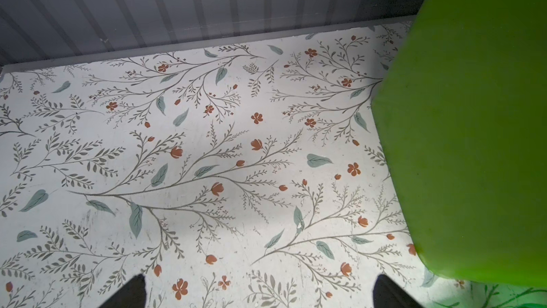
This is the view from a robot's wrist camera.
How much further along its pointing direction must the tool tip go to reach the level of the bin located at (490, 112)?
roughly 8.8 centimetres
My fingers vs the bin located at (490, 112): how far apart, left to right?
right: 15.9 centimetres
